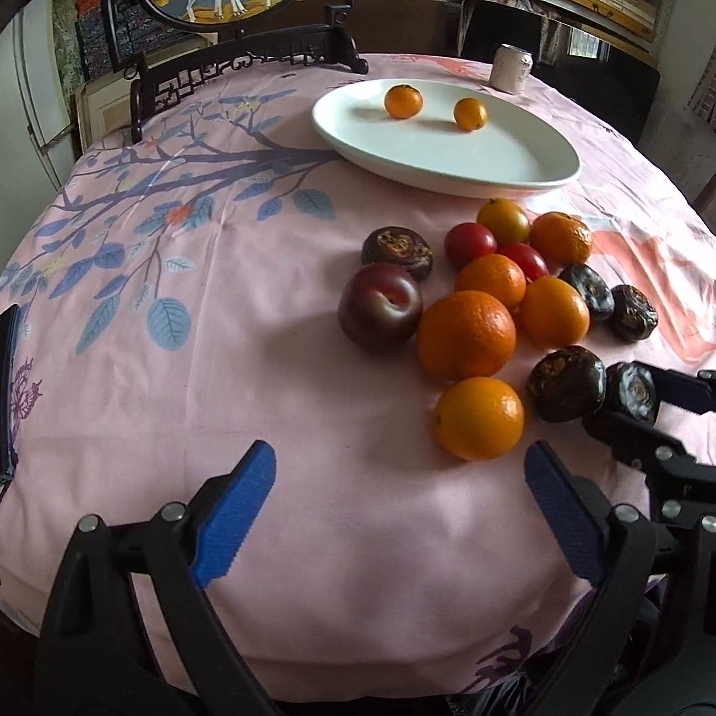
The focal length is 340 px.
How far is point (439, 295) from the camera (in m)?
0.188
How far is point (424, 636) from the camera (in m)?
0.097
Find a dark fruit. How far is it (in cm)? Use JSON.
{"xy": [568, 384], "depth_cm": 13.3}
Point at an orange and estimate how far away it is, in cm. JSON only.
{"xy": [467, 331], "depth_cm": 13.2}
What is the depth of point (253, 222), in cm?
20.6
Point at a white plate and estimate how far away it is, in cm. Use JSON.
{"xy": [516, 155], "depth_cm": 28.4}
